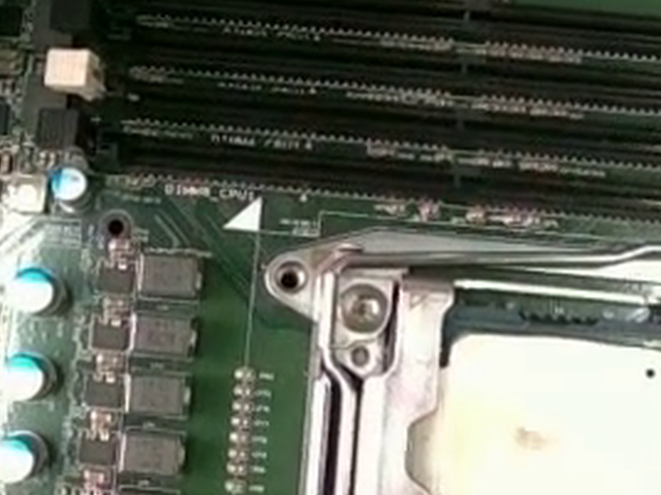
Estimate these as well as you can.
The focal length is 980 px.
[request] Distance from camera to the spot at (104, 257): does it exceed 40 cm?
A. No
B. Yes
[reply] A
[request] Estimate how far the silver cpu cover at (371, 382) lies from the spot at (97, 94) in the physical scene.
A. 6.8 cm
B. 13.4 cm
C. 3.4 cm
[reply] A
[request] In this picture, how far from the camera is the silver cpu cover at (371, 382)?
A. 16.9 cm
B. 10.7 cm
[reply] A
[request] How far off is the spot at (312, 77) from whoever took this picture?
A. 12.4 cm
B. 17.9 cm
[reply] B
